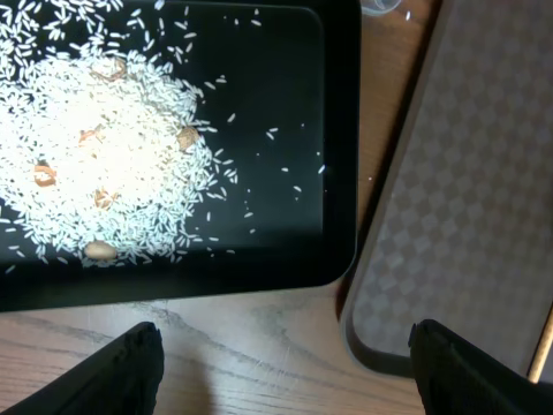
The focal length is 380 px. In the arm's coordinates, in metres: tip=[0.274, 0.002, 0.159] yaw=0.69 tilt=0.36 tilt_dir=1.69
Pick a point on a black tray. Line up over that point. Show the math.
Black tray: at (287, 62)
Spot straight below the gripper: (234, 220)
Error right in the image: about 0.036 m
Error up in the image: about 0.105 m
Image right, in the arm's axes = (cos(yaw), sin(yaw)) = (cos(0.69), sin(0.69)) = (0.771, 0.637)
Image up, in the arm's axes = (-sin(yaw), cos(yaw)) = (-0.637, 0.771)
Move = error right * image right + error up * image up = 0.036 * (0.771, 0.637) + 0.105 * (-0.637, 0.771) = (-0.039, 0.104) m
Target = tip + move = (0.274, 0.002) + (-0.039, 0.104) = (0.235, 0.106) m
Length of the move = sqrt((-0.039)^2 + 0.104^2) = 0.111 m
Lined up to begin with (within 0.02 m)? 0.111 >= 0.02, so no
